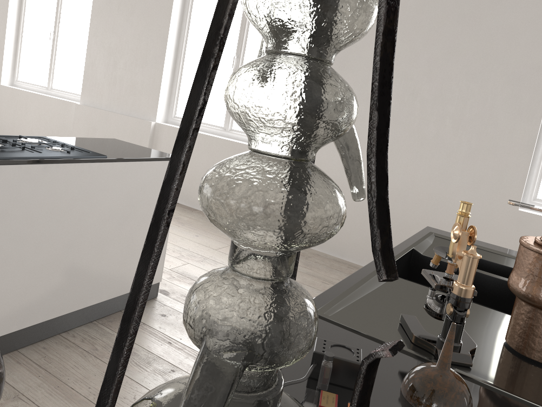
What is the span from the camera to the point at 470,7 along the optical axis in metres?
3.72

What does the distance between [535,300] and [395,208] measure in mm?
3267

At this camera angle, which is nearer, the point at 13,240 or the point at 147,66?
the point at 13,240

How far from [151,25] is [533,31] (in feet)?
12.9

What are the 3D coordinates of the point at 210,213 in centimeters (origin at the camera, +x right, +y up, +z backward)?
(-4, -1, -31)

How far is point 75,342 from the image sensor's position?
2372mm

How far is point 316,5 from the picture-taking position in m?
0.27

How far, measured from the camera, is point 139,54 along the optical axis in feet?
18.1

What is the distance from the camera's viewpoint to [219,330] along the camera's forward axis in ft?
1.03

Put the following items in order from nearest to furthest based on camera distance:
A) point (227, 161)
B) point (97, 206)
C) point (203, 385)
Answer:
1. point (203, 385)
2. point (227, 161)
3. point (97, 206)

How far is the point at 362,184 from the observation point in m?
0.41

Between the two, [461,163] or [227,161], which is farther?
[461,163]

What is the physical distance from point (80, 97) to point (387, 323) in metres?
5.94

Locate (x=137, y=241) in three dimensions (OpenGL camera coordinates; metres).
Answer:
(-0.75, -0.21, -2.70)

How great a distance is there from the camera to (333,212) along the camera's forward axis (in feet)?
1.02

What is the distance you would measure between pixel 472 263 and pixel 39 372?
1916mm

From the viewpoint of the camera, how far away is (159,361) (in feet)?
7.71

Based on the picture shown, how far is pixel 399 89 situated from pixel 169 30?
273 cm

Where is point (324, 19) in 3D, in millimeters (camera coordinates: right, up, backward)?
(33, 111, -281)

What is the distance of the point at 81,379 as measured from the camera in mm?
2113

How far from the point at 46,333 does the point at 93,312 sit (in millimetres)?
269

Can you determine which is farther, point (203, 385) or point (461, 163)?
point (461, 163)

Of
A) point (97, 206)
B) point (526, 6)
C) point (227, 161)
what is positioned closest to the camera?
point (227, 161)
